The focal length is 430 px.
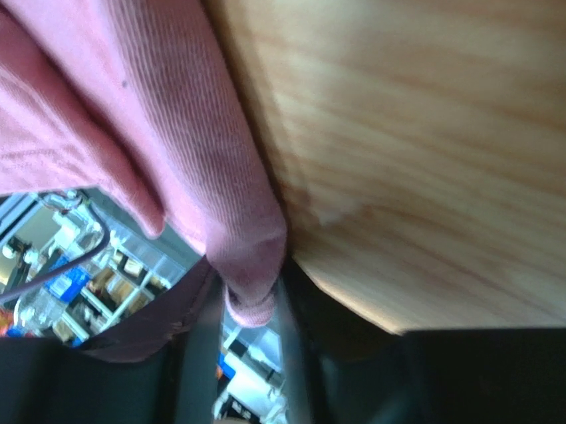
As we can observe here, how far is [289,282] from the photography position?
0.111 m

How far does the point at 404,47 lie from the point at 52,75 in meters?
0.099

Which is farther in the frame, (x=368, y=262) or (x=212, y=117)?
(x=368, y=262)

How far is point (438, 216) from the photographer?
0.238 feet

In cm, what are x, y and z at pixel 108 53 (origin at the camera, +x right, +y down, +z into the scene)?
(-3.8, -3.4, 8.9)

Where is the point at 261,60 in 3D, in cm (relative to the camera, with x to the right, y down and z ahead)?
(-0.3, -2.4, 6.8)

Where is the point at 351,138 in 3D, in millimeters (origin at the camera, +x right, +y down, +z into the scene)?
(11, -12, 70)

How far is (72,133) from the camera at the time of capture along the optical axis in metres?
0.118

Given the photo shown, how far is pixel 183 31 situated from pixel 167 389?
0.180 ft

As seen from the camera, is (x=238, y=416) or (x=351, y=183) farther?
(x=238, y=416)

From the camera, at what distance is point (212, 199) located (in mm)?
94

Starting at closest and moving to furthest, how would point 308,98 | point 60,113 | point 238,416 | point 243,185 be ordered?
point 308,98 < point 243,185 < point 60,113 < point 238,416

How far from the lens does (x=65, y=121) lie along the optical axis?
0.378ft

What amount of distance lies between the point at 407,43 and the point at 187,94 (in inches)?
1.58

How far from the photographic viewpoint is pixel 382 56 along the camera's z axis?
0.172 ft

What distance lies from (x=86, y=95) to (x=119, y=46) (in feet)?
0.161

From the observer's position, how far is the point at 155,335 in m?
0.076

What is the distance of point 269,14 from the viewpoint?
0.190ft

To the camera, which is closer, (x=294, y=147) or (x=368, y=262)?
(x=294, y=147)

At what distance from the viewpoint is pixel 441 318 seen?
0.107m

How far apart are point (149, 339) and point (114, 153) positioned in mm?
68

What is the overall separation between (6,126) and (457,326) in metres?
0.151

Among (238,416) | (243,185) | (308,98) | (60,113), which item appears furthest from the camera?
(238,416)
